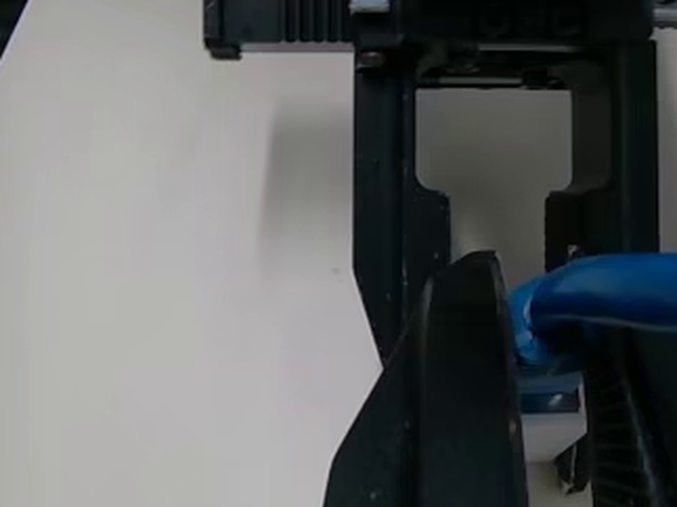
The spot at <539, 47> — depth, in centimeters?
11.4 centimeters
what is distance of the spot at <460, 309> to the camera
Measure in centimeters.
7.8 centimeters
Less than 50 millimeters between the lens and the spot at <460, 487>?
nope
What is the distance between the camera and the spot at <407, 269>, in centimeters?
12.1 centimeters
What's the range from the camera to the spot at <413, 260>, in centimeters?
12.1 centimeters
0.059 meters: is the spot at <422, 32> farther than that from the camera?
yep
